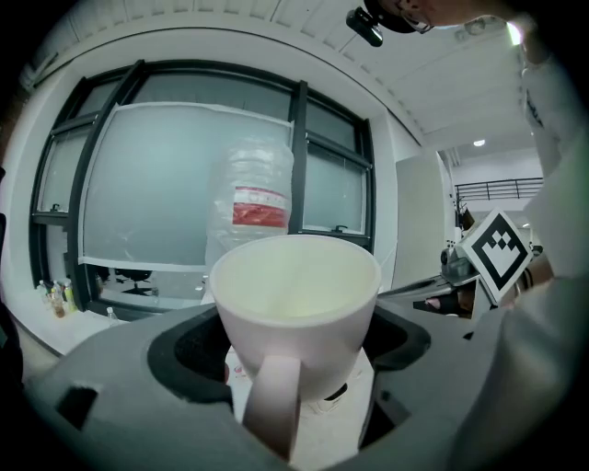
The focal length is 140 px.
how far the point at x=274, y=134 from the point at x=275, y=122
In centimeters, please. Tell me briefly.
I get 11.8 cm.
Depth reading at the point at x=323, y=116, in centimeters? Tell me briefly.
Close to 121.6 cm.
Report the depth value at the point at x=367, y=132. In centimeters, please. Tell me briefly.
Depth: 132.4 cm.
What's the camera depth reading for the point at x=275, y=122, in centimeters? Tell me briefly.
93.0 cm.
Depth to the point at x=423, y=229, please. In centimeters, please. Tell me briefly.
Roughly 89.4 cm.
